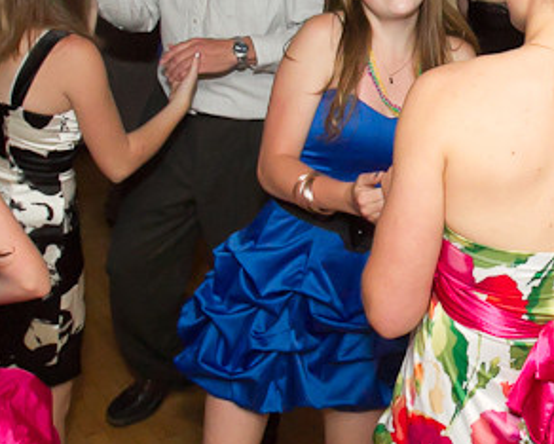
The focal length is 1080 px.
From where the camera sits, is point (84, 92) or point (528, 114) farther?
point (84, 92)

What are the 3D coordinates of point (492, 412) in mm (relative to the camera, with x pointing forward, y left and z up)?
(1796, -337, -299)

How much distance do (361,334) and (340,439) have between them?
0.90 ft

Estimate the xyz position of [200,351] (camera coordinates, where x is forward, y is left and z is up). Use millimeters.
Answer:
(2370, 168, -280)

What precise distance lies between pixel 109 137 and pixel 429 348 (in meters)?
0.93

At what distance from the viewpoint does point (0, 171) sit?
2427mm

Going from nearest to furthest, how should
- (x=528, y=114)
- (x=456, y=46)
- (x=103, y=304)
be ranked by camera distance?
1. (x=528, y=114)
2. (x=456, y=46)
3. (x=103, y=304)

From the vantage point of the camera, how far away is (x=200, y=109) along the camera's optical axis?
2.96 m

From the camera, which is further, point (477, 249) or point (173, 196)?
point (173, 196)

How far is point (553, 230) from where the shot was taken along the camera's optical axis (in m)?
1.66

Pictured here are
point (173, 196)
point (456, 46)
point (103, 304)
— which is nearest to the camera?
point (456, 46)

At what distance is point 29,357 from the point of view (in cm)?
257

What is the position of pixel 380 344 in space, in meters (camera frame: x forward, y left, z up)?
(2.30, -0.21, -0.25)

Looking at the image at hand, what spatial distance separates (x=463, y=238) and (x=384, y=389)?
0.71m

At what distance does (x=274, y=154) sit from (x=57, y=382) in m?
0.85

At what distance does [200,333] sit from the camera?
2.41m

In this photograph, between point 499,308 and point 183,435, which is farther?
point 183,435

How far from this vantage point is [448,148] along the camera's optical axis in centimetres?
160

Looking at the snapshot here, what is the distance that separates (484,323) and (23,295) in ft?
2.45

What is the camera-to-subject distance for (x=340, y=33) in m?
2.19

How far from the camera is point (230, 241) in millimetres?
2372

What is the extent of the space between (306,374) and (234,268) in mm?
266

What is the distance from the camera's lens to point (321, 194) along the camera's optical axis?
2.13 metres
